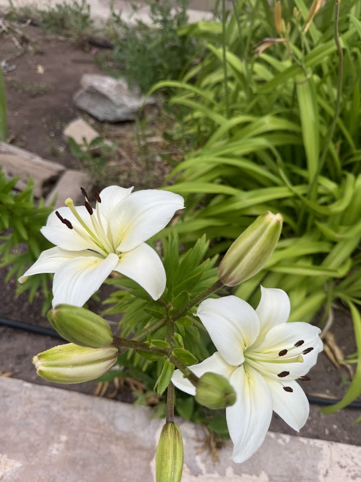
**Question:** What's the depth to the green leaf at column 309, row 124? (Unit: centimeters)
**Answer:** approximately 76.8 centimeters

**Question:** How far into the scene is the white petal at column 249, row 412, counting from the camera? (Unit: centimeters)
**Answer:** approximately 45.2 centimeters

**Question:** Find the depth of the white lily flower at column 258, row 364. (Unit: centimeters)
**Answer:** approximately 48.0 centimeters

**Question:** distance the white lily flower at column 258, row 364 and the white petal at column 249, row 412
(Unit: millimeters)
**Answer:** approximately 47 millimeters

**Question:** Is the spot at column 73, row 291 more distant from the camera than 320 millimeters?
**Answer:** yes

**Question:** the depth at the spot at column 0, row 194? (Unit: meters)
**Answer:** approximately 0.650 meters

